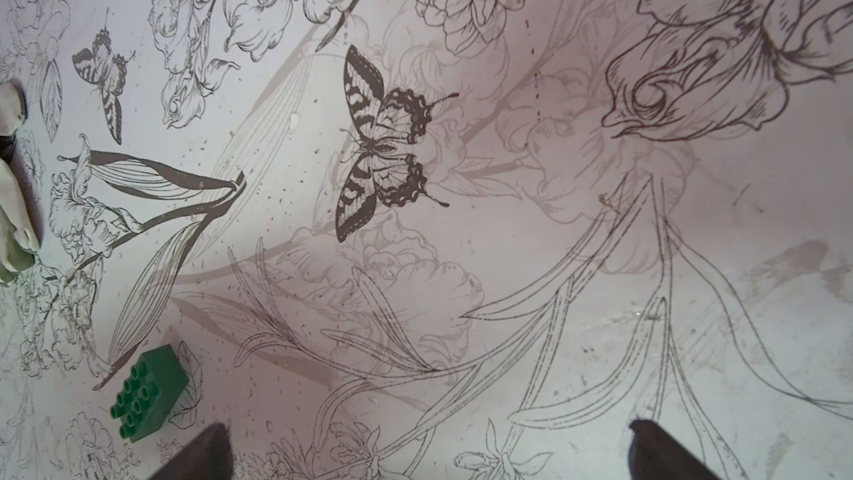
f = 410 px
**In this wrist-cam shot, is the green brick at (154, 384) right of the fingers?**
no

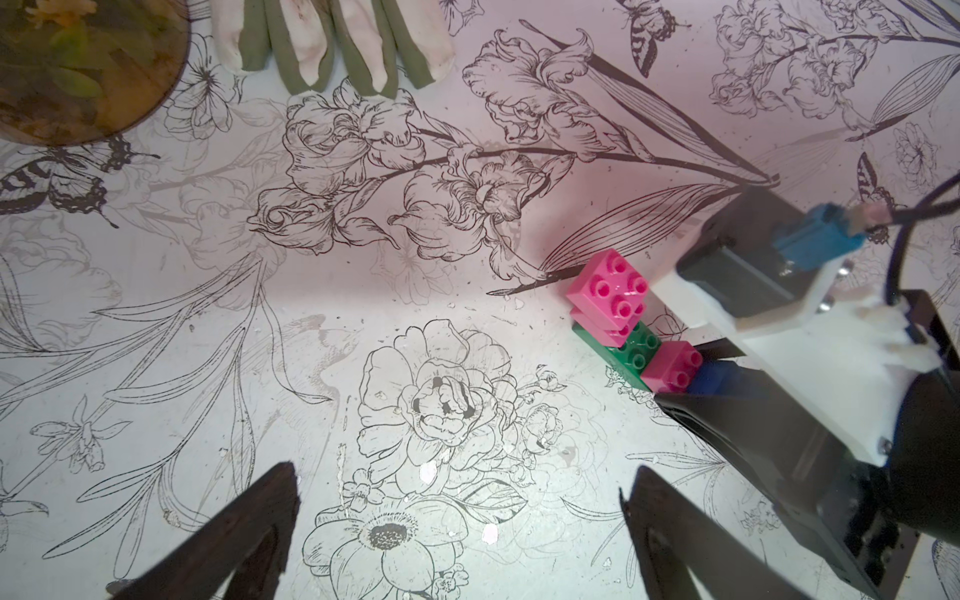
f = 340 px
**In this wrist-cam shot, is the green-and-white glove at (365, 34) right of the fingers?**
no

